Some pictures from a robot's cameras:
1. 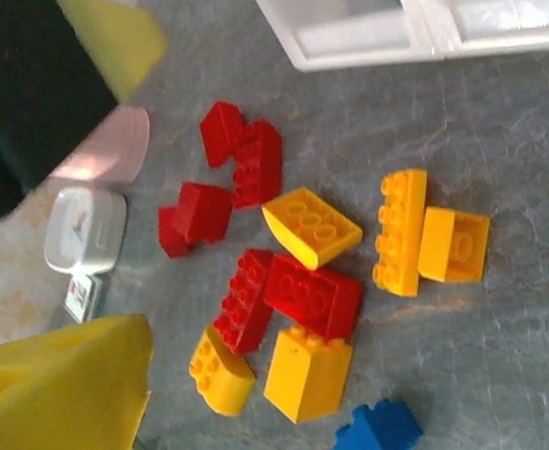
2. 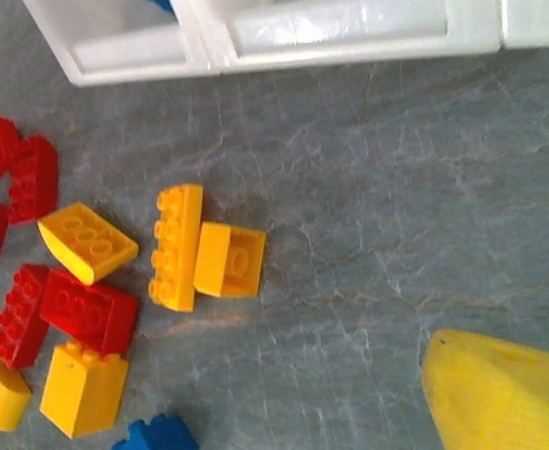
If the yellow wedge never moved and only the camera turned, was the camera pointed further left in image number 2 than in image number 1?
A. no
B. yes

A. no

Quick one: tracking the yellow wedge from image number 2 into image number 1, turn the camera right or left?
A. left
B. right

B. right

